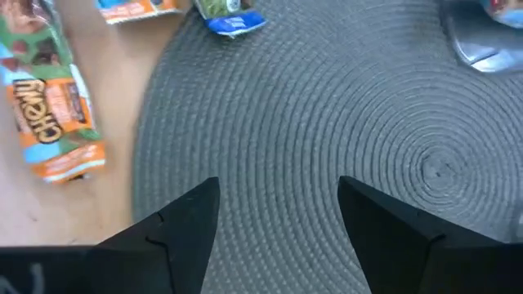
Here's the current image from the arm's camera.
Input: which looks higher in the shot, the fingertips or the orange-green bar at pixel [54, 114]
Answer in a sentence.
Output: In the shot, the orange-green bar at pixel [54, 114] appears higher than the fingertips.
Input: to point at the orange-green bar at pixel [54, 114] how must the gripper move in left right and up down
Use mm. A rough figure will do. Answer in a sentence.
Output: For a straight-on approach to the orange-green bar at pixel [54, 114], shift the end effector 111 mm to the left and 24 mm up.
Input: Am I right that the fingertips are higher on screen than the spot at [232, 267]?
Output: Yes.
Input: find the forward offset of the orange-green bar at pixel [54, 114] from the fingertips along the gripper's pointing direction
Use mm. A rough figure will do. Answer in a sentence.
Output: Along the tool axis, the orange-green bar at pixel [54, 114] sits beyond the tool tip by 30 mm.
